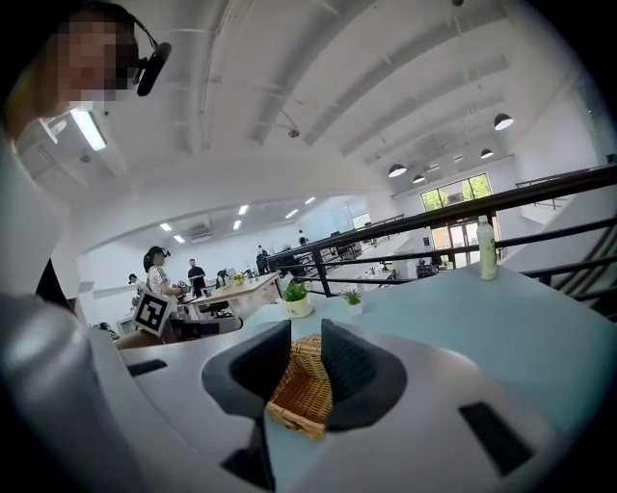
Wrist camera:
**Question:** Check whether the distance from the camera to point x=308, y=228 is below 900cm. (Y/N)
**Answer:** Y

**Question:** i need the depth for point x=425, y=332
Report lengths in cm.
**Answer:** 28cm

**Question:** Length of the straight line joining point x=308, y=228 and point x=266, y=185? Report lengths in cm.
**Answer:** 318cm

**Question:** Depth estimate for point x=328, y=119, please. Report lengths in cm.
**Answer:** 272cm

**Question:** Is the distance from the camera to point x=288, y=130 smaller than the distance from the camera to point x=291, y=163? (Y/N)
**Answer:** Y

